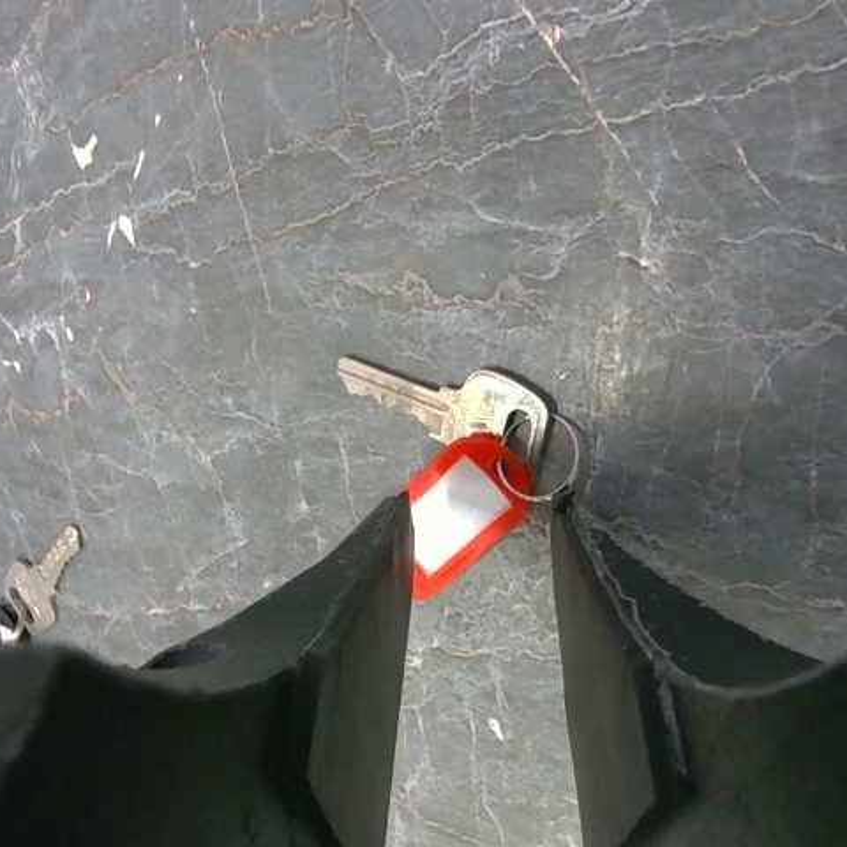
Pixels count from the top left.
**Question:** Is the black key at pixel (29,592) farther from the right or left edge of the photo?
(A) left
(B) right
**Answer:** (B) right

**Question:** From the camera's view, which side of the black key at pixel (29,592), left or right, is farther from the gripper?
(A) left
(B) right
**Answer:** (A) left

**Question:** Is it true that the red tag at pixel (461,509) is closer to the camera than the black key at pixel (29,592)?
(A) yes
(B) no
**Answer:** (A) yes

**Question:** Suppose we store range-from-camera for the red tag at pixel (461,509) and the black key at pixel (29,592). Which gets the maximum of the two ranges, the red tag at pixel (461,509) or the black key at pixel (29,592)?
(A) the red tag
(B) the black key
**Answer:** (B) the black key

